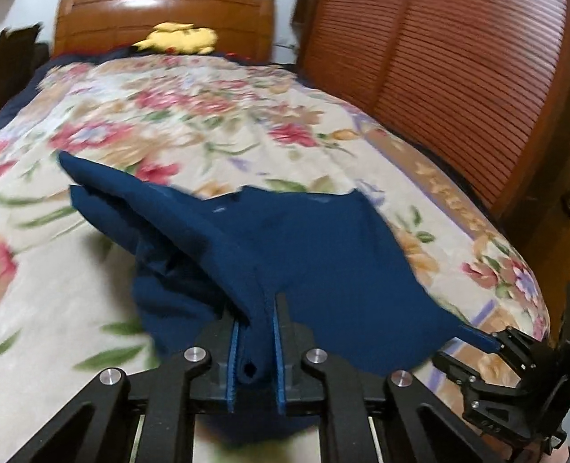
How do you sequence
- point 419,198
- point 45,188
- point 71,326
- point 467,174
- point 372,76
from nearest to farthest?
1. point 71,326
2. point 45,188
3. point 419,198
4. point 467,174
5. point 372,76

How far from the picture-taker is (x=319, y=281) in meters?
0.302

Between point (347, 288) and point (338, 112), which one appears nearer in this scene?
point (347, 288)

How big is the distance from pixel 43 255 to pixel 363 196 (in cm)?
49.8

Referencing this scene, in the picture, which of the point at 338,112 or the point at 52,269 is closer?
the point at 52,269

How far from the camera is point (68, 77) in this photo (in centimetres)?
82.7

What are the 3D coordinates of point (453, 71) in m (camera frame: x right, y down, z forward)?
(0.570, -0.522, 0.680)

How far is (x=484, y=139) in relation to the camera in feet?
2.128

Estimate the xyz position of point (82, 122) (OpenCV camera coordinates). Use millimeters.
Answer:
(-505, -283, 528)

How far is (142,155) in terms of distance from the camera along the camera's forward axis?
47.1 cm

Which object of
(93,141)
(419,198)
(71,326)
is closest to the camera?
(71,326)

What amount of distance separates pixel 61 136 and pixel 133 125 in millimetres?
185

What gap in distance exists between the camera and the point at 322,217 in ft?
1.314

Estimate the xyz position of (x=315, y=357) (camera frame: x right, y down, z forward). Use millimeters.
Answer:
(10, 37, 77)

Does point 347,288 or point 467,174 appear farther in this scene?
point 467,174

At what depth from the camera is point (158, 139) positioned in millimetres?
530

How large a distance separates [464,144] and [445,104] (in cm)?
15.3

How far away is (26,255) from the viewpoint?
240mm

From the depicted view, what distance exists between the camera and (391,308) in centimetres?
28.6

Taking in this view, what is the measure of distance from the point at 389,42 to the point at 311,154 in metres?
0.735

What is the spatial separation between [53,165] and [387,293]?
59.2 cm

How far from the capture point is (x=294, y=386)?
6.9 centimetres

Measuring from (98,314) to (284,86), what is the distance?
3.693 ft
